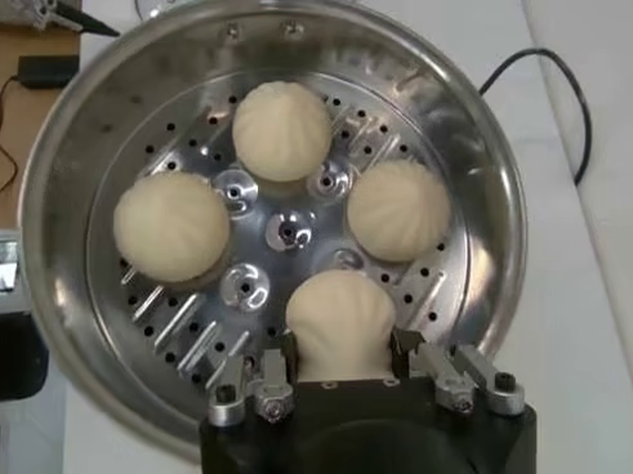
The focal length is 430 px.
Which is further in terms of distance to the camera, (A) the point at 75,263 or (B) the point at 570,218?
(B) the point at 570,218

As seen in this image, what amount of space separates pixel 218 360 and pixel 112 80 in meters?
0.19

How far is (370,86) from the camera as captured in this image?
327 millimetres

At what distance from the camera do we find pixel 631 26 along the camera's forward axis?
579 mm

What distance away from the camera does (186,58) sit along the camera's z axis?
0.30 metres

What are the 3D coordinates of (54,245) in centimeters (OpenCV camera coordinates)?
(-15.6, 0.5, 25.5)

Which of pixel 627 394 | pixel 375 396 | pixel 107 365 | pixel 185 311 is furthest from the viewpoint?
pixel 627 394

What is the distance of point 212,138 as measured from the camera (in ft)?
1.06

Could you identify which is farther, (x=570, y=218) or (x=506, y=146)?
(x=570, y=218)

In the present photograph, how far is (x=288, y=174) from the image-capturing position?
0.30 metres

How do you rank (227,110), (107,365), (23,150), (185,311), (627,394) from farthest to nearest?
(23,150) → (627,394) → (227,110) → (185,311) → (107,365)

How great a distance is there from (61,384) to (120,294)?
72.7 centimetres

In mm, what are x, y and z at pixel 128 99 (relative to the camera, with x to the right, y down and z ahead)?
(-129, -94, 295)

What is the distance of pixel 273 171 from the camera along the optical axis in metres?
0.29

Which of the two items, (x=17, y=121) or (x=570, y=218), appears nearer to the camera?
(x=570, y=218)

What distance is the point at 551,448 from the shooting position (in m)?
0.44

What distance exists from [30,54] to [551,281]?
60.74 inches

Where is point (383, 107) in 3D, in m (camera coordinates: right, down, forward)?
(0.052, -0.099, 0.327)

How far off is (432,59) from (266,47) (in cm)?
12.2

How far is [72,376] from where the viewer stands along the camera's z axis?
0.703 ft

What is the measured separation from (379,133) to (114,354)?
0.24 metres

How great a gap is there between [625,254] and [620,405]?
0.555 feet

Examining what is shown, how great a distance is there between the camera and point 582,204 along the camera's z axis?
0.50 m
